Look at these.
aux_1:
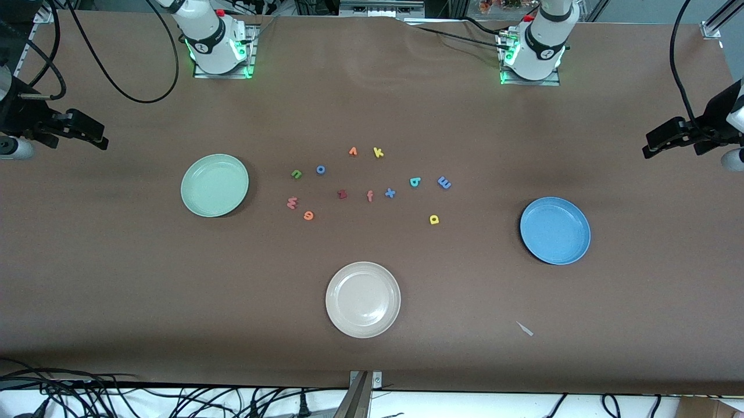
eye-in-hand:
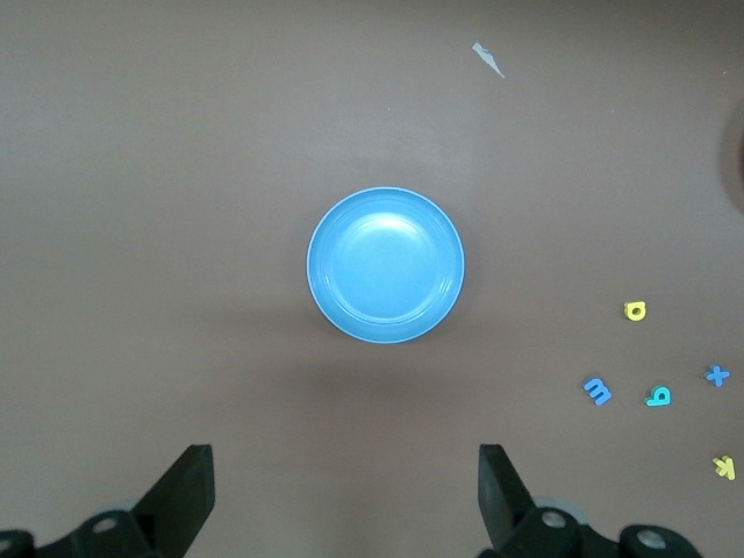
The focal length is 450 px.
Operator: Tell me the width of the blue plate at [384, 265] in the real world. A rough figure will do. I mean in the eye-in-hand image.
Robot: About 20 cm across.
